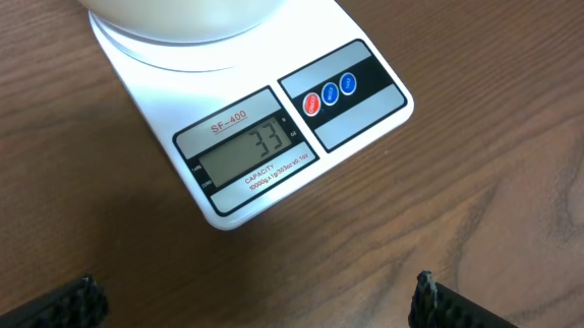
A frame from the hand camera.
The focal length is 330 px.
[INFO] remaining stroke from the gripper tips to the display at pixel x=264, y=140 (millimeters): 112
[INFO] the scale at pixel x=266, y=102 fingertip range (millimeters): 131
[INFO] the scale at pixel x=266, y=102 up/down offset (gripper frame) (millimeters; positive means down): -29
